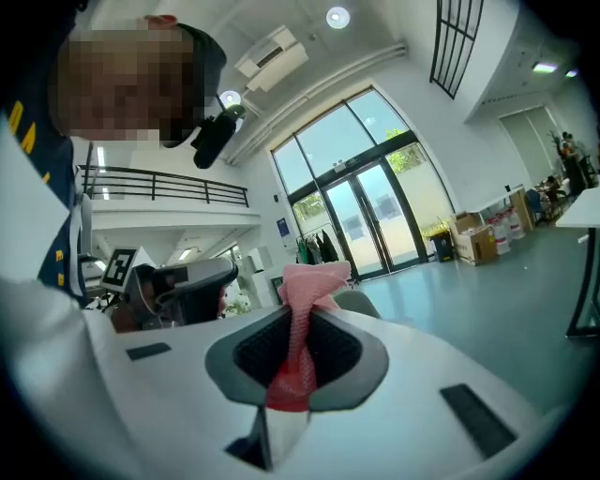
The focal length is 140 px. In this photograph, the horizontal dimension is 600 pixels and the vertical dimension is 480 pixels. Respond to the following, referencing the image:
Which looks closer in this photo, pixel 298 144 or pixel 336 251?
pixel 336 251

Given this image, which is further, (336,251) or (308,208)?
(308,208)

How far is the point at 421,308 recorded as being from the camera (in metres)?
1.322

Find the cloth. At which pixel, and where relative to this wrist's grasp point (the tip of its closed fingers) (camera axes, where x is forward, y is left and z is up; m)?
(310, 283), offset (0.001, -0.015, 0.015)

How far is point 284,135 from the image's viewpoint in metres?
3.677

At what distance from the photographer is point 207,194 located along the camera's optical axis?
10.531 feet

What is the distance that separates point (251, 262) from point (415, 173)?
4703mm

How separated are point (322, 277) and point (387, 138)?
402.2cm

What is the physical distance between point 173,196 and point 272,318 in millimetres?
3788

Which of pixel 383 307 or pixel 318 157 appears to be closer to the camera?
pixel 383 307

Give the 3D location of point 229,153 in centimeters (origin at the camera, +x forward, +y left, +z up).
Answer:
(403.2, 239.1, 278.1)

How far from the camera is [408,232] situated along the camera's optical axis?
265.0 centimetres

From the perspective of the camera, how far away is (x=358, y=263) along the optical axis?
3.162m

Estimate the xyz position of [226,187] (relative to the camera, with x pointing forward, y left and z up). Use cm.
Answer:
(378.8, 220.6, 146.0)

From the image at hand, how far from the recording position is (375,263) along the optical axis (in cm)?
298.8

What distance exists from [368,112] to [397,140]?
3.687 feet

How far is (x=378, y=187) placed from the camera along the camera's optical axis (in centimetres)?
290.5

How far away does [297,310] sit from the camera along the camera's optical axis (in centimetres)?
9.6
